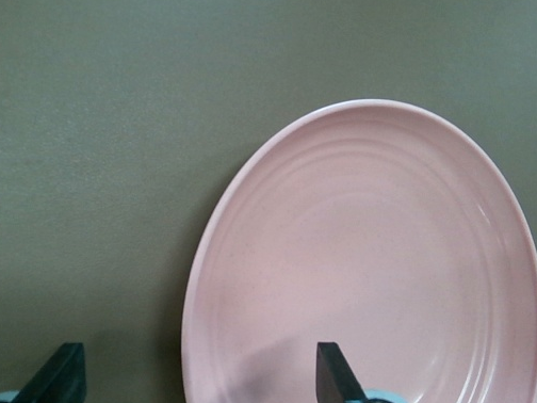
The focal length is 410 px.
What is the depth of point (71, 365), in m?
0.139
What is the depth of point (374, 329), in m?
0.204
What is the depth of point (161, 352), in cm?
16.6
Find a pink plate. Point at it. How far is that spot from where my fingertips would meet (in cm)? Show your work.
Where the fingertips would meet: at (201, 353), depth ~ 16.4 cm
Pink plate: at (369, 232), depth ~ 20.7 cm
Ahead = object depth - fingertip depth = 20.7 - 16.4 = 4.3 cm
Right of the fingertips ~ 8.2 cm
Down from the fingertips ~ -4.5 cm
Straight-line distance = sqrt(ahead**2 + right**2 + down**2) = sqrt(4.3**2 + 8.2**2 + (-4.5)**2) = 10.3 cm
